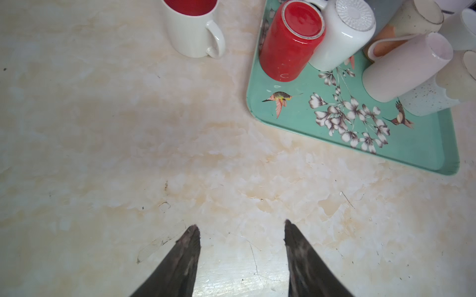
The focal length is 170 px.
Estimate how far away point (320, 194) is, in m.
0.28
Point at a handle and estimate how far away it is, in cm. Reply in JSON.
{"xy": [215, 54], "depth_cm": 28.0}
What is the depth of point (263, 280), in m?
0.24
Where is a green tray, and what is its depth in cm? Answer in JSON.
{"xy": [422, 146], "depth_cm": 34.3}
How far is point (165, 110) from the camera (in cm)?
26.8
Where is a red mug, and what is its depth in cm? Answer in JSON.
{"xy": [296, 33], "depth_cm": 23.6}
